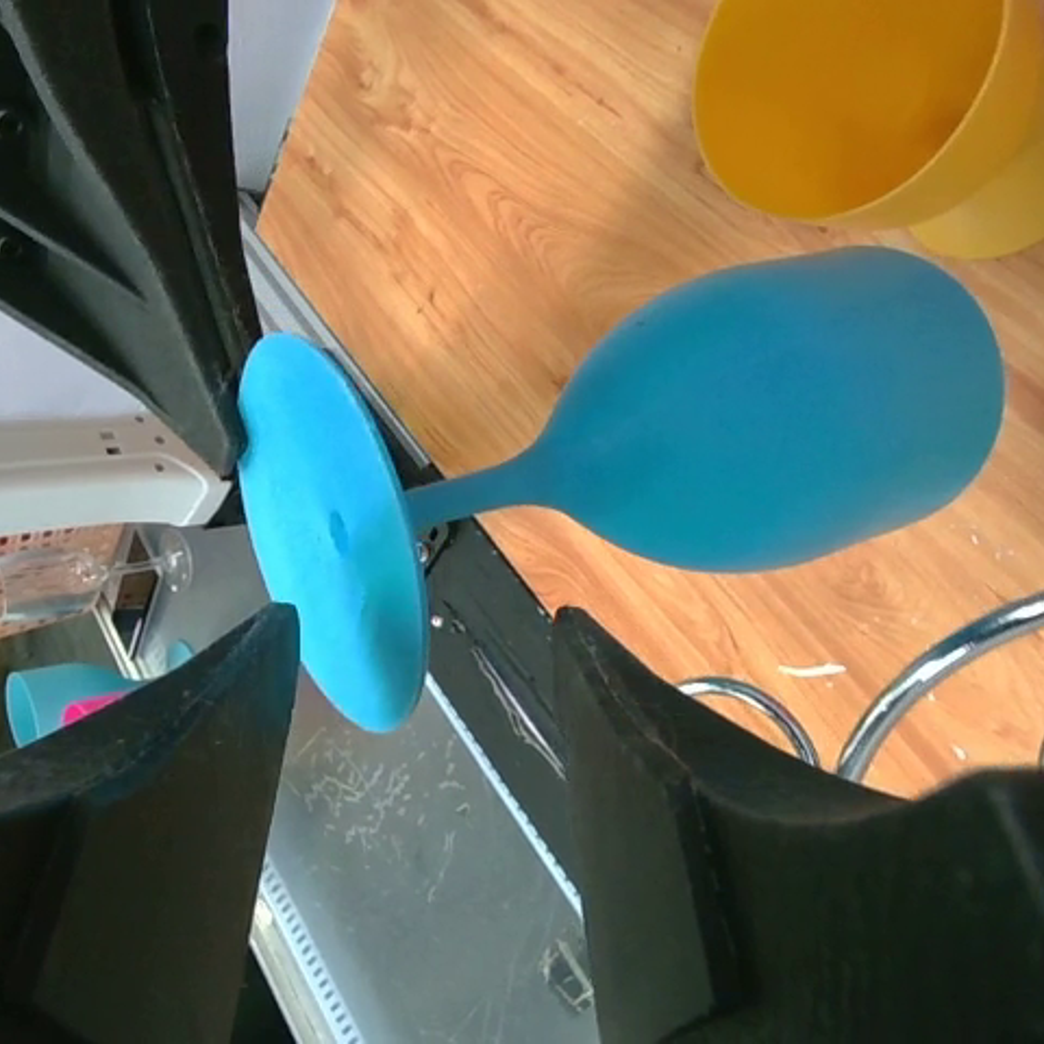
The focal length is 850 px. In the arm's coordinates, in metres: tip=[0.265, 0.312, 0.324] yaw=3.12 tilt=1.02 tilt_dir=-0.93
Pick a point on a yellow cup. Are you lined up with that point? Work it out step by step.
Yellow cup: at (923, 118)
Where the gripper would land if it went straight down: (422, 627)
Offset right in the image ≈ 0.000 m
Offset up in the image ≈ 0.142 m
Image right, in the arm's axes = (cos(yaw), sin(yaw)) = (cos(3.12), sin(3.12)) = (-1.000, 0.022)
Image up, in the arm's axes = (-sin(yaw), cos(yaw)) = (-0.022, -1.000)
Move = offset right · image right + offset up · image up = 0.000 · (-1.000, 0.022) + 0.142 · (-0.022, -1.000) = (-0.003, -0.142) m
Goal = tip + move = (0.265, 0.312) + (-0.003, -0.142) = (0.262, 0.170) m
Distance to move = √((-0.003)² + (-0.142)²) = 0.142 m
Lined up (within 0.02 m)? 0.142 ≥ 0.02, so no
